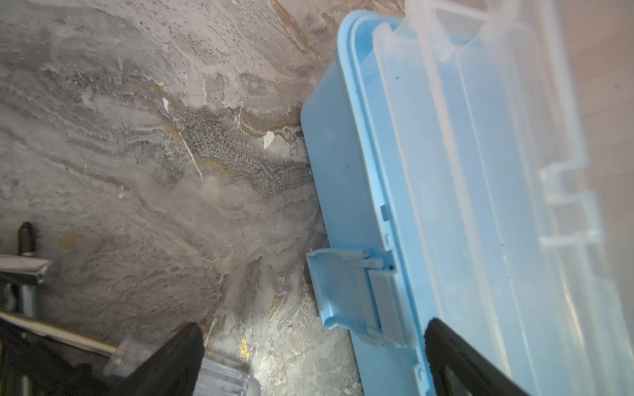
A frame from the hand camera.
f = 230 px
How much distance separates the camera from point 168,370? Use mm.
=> Roughly 71 mm
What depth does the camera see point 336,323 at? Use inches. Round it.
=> Roughly 6 in
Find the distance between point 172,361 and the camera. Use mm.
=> Roughly 73 mm
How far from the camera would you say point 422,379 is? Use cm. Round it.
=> Roughly 10 cm
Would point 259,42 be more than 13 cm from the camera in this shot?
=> Yes
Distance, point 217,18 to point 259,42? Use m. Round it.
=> Roughly 0.03 m
